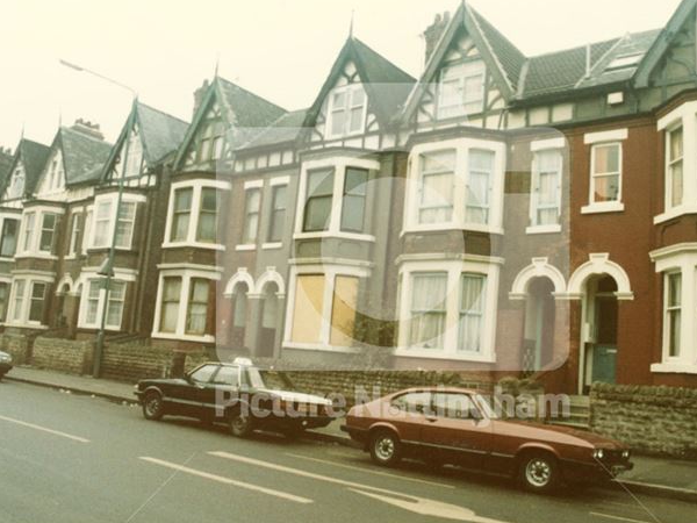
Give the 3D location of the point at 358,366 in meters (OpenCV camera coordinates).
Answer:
(0.32, 3.06, 18.79)

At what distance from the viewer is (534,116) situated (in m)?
17.6

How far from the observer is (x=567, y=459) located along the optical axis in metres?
9.30

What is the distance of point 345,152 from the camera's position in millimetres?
21209

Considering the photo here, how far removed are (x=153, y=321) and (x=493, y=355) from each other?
15.4m

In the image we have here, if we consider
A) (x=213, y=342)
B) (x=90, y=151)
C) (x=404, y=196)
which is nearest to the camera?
(x=404, y=196)

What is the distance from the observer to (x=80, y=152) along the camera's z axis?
115 ft

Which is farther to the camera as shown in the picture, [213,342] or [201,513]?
[213,342]

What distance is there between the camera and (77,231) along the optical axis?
3207 cm

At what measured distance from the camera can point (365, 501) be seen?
8239 millimetres

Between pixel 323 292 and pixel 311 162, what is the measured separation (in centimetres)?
458

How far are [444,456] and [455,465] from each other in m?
0.24

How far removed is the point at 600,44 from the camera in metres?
19.4

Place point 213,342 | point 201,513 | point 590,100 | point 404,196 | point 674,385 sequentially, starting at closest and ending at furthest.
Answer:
point 201,513
point 674,385
point 590,100
point 404,196
point 213,342

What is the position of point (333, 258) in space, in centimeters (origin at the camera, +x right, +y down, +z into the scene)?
(-43, -10, 2050)

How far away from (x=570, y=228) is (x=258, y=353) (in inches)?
496

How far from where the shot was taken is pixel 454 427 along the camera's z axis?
34.9 feet

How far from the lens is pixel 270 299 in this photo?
24.2 metres

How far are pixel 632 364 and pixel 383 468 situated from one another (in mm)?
7145

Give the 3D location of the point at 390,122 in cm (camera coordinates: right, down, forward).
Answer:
(140, -449, 2067)

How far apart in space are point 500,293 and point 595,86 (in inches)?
237

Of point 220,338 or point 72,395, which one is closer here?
point 72,395

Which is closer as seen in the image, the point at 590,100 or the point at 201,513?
the point at 201,513
